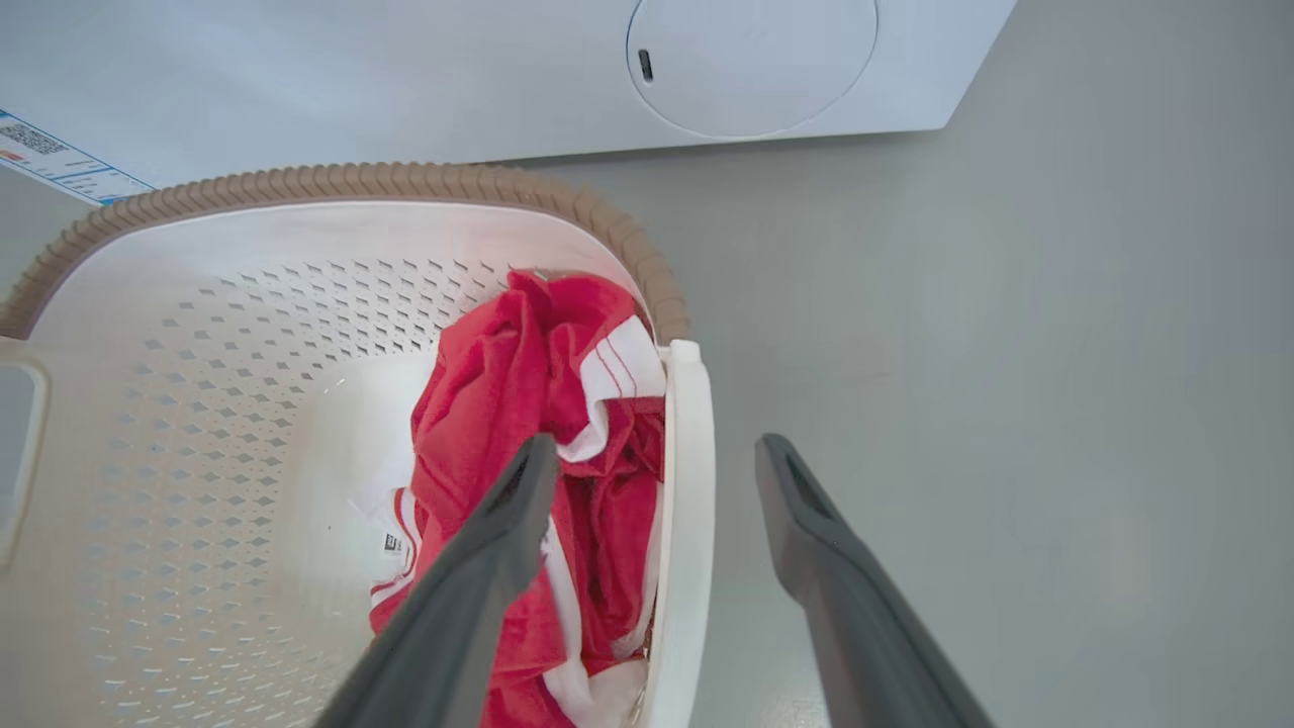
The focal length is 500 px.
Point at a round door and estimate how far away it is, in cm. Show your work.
Pixel: (754, 62)
Opposite edges: (632, 68), (863, 68)
Size in the image = 863 − 632 = 231 px
Actual size ≈ 9.9 cm
Distance = focal length × actual size / size in the image = 500 × 9.9 / 231 = 21.4 cm
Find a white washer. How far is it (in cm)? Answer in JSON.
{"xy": [456, 71], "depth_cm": 22.6}
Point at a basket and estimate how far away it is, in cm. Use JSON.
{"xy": [253, 303], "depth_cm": 25.0}
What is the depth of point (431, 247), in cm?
20.0
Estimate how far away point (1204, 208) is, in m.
0.24
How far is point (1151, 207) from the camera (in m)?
0.25
